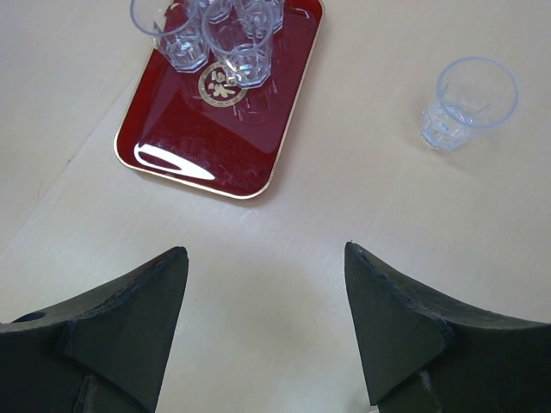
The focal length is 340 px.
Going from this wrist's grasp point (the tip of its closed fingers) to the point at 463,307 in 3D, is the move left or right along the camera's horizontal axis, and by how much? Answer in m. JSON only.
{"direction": "right", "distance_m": 0.049}

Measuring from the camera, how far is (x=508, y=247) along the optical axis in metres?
0.314

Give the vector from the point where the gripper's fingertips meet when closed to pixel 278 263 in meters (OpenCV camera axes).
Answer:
(0.006, 0.033, 0.177)

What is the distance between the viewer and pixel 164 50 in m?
0.350

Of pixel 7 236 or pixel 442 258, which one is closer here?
pixel 442 258

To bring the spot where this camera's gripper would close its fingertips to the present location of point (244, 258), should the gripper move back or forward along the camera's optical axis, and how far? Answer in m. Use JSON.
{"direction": "forward", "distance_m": 0.180}

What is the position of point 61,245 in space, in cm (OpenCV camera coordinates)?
(-22.0, 3.8, 34.5)

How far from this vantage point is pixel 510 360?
0.048m

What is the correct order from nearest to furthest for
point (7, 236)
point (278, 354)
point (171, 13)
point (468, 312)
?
point (468, 312), point (278, 354), point (7, 236), point (171, 13)

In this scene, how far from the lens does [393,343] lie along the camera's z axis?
0.087m

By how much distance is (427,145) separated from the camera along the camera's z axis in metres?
0.339

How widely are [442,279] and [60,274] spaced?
372mm

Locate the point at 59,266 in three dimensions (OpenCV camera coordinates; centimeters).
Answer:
(-22.0, 5.8, 34.0)

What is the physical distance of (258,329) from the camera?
1.032 feet

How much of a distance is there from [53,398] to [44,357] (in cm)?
1.2

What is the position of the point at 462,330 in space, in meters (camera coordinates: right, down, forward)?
(0.030, 0.020, 0.055)

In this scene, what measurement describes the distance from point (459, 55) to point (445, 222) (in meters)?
0.181

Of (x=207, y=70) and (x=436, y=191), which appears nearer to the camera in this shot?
(x=436, y=191)

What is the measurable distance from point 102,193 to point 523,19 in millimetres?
483

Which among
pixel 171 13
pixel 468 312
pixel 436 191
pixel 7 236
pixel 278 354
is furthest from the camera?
pixel 171 13

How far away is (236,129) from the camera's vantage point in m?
0.353

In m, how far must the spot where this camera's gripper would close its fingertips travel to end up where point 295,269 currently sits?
0.180

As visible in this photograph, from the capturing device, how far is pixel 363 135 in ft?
1.134

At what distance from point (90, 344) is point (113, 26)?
0.430m

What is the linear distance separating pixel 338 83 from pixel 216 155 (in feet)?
0.490

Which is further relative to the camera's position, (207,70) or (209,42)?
(207,70)

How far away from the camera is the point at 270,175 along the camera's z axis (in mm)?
326
